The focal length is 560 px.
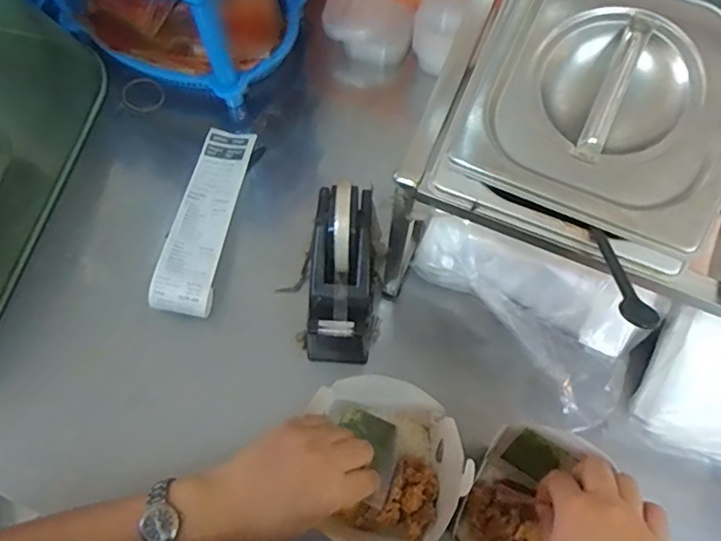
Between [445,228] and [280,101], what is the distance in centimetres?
33.1

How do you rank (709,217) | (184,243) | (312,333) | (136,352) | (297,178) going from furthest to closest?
(297,178), (136,352), (184,243), (312,333), (709,217)

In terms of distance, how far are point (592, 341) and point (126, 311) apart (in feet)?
1.57

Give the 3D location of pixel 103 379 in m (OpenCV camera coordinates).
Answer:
(-0.289, 0.122, 0.622)

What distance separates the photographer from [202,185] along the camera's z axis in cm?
60.5

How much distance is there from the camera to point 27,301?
22.95 inches

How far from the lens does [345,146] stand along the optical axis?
0.89 metres

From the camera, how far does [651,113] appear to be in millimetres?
358

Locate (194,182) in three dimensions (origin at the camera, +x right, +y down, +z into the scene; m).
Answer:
(-0.181, -0.096, 0.605)

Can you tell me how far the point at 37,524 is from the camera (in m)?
0.36

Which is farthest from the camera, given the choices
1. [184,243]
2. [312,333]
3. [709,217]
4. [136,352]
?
[136,352]

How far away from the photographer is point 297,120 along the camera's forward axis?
0.81 m

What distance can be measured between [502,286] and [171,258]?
1.054 feet

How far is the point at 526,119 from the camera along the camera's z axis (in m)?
0.36

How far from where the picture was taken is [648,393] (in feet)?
1.70

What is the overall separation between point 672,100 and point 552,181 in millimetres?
89

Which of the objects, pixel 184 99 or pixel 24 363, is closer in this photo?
pixel 24 363

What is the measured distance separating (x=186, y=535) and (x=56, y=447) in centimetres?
33.7

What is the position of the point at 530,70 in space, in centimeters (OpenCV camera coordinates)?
(10.9, -12.9, 36.6)

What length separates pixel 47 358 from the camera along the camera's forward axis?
1.913 feet

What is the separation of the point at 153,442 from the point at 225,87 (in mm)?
423

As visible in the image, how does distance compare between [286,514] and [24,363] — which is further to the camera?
[24,363]
